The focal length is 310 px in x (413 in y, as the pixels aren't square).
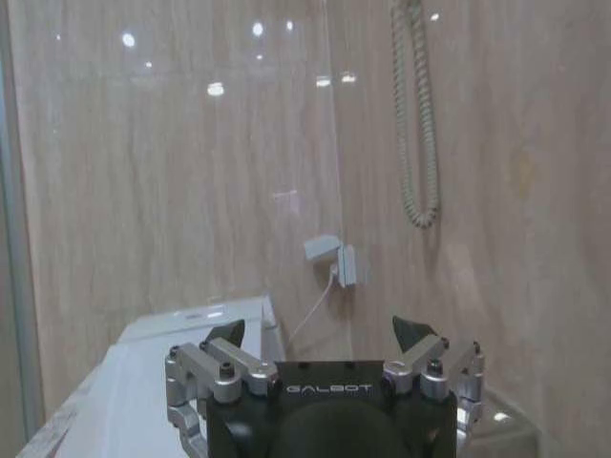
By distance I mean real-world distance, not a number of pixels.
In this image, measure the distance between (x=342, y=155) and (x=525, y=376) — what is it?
0.823m

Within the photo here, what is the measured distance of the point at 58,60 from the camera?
1.035m

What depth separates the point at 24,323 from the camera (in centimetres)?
100.1

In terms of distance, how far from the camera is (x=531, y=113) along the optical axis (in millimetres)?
297

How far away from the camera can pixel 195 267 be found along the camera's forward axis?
3.551ft

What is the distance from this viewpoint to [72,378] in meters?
1.013

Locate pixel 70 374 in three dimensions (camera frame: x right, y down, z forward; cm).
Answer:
(-79.5, 35.7, 101.4)

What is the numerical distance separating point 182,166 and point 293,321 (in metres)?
0.575

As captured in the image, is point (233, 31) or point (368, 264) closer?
point (368, 264)

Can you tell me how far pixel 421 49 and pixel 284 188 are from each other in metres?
0.724

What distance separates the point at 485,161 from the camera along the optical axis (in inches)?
14.83

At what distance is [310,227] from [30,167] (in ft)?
3.151

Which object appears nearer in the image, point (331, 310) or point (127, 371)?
point (127, 371)

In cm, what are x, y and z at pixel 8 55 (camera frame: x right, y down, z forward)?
(-99.0, -43.6, 101.1)

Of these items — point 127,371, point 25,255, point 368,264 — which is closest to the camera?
point 127,371

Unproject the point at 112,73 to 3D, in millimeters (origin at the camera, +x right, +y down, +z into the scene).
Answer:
(-679, -411, 1056)

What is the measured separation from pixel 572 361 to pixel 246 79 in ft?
3.562

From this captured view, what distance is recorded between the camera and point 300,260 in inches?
45.11

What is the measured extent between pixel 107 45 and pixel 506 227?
1.254 m

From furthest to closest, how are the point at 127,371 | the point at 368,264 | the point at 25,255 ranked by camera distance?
the point at 25,255 → the point at 368,264 → the point at 127,371

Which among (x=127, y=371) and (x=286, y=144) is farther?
(x=286, y=144)

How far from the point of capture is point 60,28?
103.6cm

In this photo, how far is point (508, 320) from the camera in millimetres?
356
